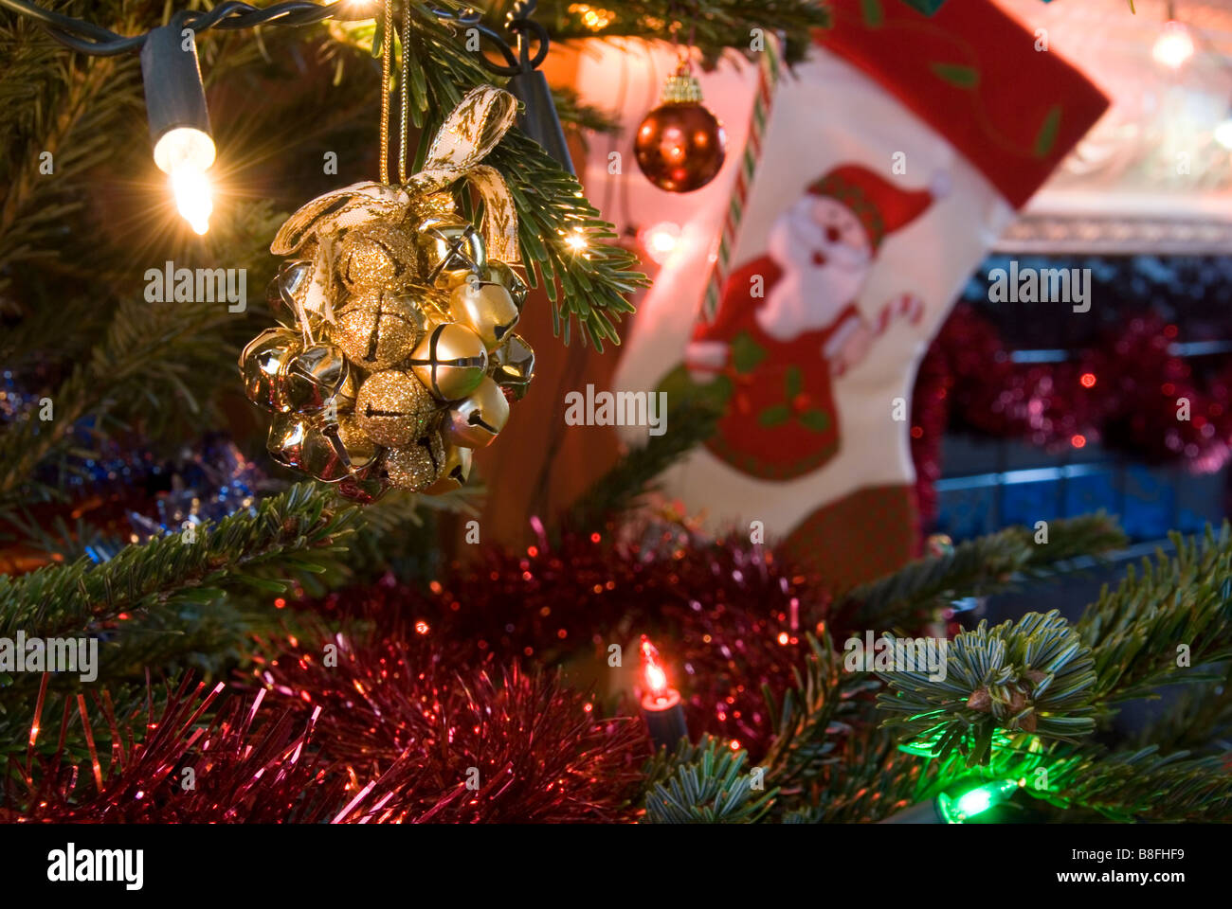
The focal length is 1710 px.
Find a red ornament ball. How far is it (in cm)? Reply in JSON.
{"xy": [680, 147], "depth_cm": 67.7}
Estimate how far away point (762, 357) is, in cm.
106.4
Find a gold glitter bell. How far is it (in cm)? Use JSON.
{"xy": [378, 328], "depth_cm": 46.5}
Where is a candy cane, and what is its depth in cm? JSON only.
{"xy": [742, 179], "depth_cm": 95.2}
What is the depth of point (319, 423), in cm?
47.5
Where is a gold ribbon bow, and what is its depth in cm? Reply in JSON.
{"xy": [435, 176], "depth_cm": 47.8}
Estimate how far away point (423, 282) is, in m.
0.472
